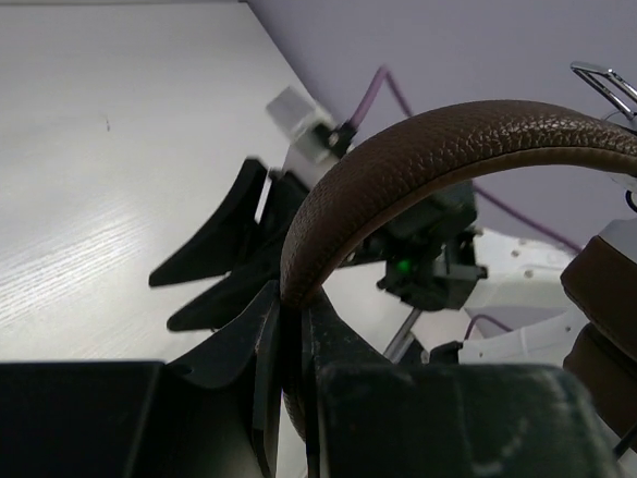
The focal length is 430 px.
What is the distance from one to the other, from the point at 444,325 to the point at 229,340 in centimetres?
82.3

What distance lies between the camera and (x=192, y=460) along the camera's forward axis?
48mm

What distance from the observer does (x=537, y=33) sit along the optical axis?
25.99 inches

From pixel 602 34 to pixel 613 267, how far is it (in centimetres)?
63.7

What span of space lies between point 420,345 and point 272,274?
22.25 inches

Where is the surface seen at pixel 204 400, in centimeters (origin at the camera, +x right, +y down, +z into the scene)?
(-1.2, 1.7, 4.5)

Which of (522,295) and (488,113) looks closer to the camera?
(488,113)

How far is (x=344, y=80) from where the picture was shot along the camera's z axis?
859 mm

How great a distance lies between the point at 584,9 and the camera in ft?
2.028

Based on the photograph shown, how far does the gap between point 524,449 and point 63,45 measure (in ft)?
2.277

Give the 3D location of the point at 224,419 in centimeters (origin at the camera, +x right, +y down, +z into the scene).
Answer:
(-1.1, 2.2, 5.1)

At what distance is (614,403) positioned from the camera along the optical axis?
160 millimetres

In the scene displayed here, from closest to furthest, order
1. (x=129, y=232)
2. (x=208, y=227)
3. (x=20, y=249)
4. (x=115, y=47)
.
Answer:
(x=208, y=227)
(x=20, y=249)
(x=129, y=232)
(x=115, y=47)

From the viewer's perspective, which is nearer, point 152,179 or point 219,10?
point 152,179

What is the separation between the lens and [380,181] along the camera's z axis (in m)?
0.102

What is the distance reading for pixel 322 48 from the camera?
0.857m

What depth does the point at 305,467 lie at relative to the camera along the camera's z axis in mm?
68

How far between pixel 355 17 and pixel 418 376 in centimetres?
87.7

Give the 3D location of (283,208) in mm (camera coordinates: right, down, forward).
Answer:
(-26, -22, 314)

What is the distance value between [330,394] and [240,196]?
0.298 metres

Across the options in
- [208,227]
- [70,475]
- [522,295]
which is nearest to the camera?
[70,475]

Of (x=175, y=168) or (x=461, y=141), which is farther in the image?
(x=175, y=168)

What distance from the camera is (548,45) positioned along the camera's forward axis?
65.9 centimetres
